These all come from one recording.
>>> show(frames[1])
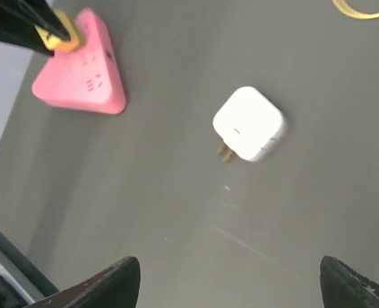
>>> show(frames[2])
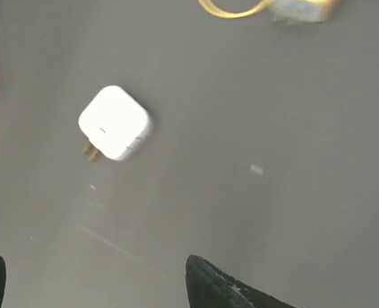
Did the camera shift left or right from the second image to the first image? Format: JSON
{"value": "left"}

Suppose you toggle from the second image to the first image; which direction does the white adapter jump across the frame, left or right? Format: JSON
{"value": "right"}

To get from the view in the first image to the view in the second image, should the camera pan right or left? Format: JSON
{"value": "right"}

